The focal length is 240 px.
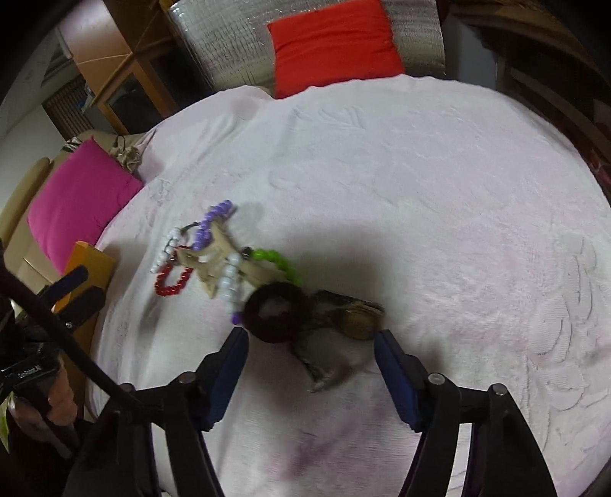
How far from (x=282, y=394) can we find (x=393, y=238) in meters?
0.136

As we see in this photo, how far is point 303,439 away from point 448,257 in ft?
0.517

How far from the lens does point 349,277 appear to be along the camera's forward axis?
0.164 meters

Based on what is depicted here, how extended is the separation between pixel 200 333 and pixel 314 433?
0.122m

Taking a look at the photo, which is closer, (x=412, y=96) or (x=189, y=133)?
(x=412, y=96)

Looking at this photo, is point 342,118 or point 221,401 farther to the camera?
point 342,118

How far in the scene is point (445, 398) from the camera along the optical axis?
62 millimetres

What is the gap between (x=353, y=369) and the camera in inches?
5.17

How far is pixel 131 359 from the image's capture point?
19.3 cm

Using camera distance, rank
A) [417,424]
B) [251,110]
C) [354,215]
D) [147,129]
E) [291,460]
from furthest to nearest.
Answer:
[147,129]
[251,110]
[354,215]
[291,460]
[417,424]

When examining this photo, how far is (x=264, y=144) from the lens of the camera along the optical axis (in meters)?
0.318

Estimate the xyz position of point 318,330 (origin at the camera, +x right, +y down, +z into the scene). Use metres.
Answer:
(0.006, 0.040, 0.151)

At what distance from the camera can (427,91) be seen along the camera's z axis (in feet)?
1.004

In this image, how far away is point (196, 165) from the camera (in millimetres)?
376

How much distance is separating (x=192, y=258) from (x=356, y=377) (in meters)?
0.169

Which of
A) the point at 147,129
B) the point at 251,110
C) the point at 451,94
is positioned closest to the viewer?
the point at 451,94

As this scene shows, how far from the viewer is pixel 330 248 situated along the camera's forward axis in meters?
0.181

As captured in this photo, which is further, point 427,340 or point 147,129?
point 147,129

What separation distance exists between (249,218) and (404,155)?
17.6cm

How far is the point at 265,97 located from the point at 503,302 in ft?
2.280

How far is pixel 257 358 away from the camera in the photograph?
15.3 centimetres

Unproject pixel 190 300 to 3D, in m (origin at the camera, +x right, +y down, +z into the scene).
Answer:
(-0.112, 0.029, 0.201)

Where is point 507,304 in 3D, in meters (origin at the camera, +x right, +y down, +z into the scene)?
(0.136, 0.024, 0.118)
